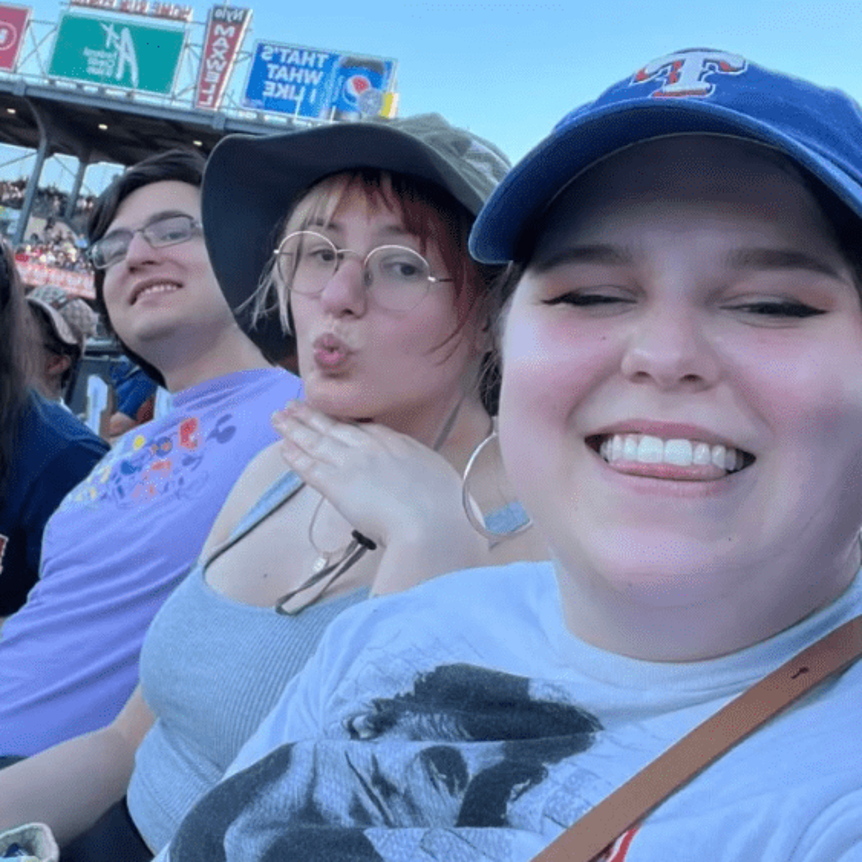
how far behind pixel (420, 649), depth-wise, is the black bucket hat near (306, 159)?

About 11.7 in

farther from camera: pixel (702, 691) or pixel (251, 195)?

Pixel (251, 195)

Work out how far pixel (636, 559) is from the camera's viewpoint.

About 32.0 in

